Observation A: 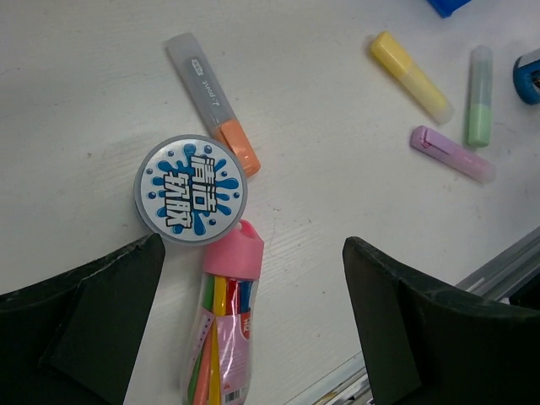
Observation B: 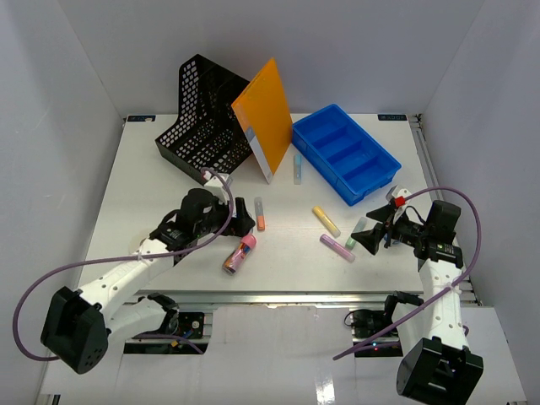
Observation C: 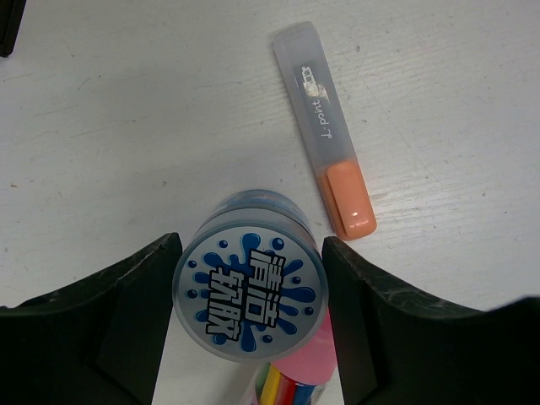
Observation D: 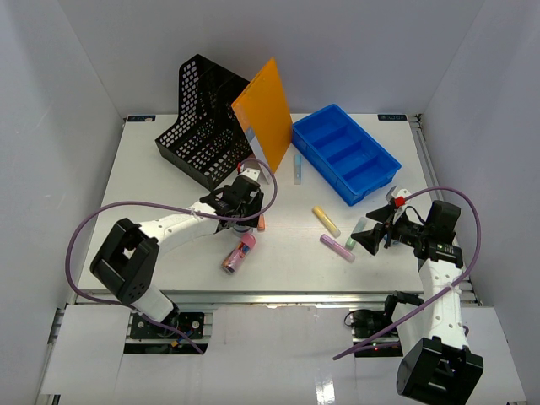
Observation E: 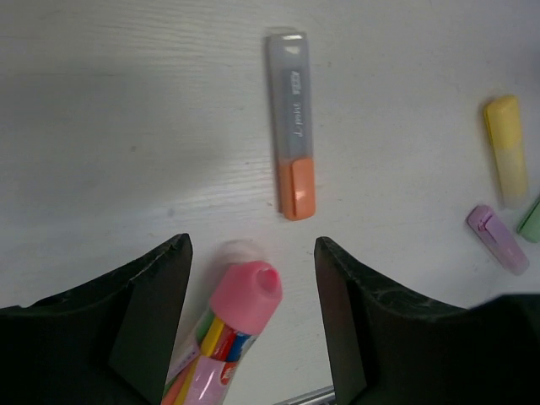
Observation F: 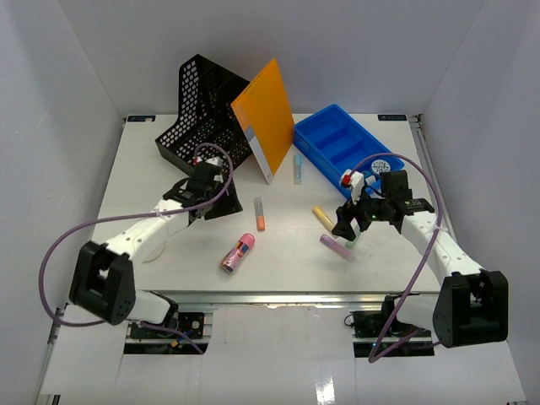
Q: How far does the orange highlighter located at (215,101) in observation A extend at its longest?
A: 120 millimetres
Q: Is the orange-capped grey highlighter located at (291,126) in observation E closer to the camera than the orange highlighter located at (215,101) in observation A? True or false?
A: True
